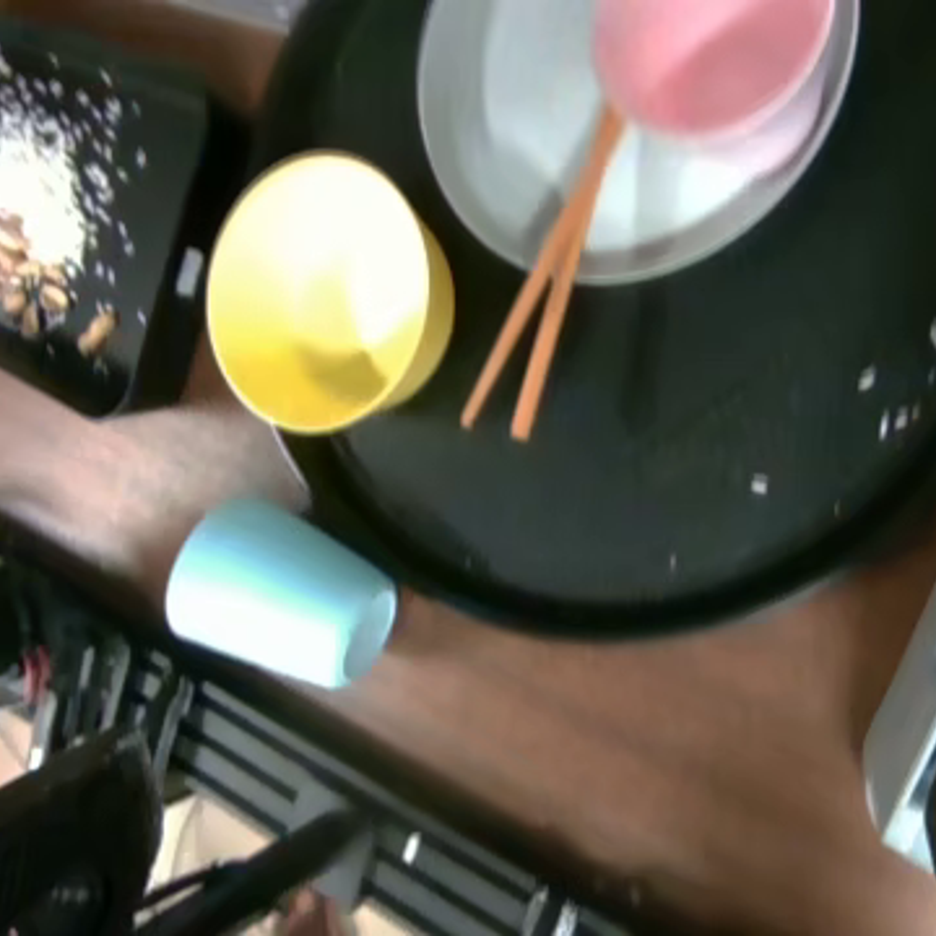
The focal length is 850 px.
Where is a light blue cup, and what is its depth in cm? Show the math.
Position in the image: (282, 599)
Edges: (181, 555), (391, 631)
Apparent span = √((391 − 181)² + (631 − 555)²) = 223 px
Physical span ≈ 10.0 cm
Distance from the camera = focal length × physical span ÷ apparent span = 850 × 10.0 ÷ 223 = 38.1 cm
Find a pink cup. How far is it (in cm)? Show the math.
Position in the image: (708, 63)
Edges: (604, 85), (820, 85)
Apparent span = 820 − 604 = 216 px
Physical span ≈ 6.7 cm
Distance from the camera = focal length × physical span ÷ apparent span = 850 × 6.7 ÷ 216 = 26.4 cm
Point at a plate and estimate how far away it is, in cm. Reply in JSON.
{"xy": [513, 100], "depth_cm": 38.1}
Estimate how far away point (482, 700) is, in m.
0.40
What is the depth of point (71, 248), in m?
0.50
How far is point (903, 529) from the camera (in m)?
0.31
